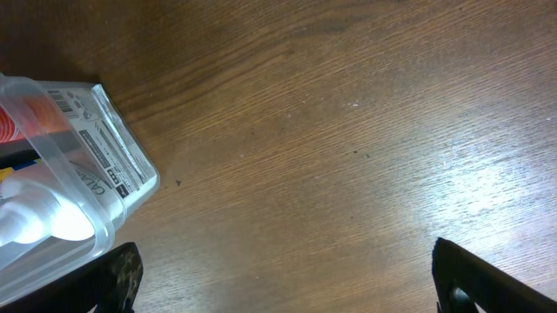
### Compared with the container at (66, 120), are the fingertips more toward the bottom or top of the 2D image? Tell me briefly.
The fingertips are closer to the bottom edge than the container at (66, 120).

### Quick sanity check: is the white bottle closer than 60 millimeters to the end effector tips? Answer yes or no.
no

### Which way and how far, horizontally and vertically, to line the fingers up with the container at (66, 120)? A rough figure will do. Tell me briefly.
It needs 142 millimeters left and 14 millimeters up.

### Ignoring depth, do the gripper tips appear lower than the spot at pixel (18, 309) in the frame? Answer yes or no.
No.

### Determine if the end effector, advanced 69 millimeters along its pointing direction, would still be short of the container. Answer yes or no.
yes

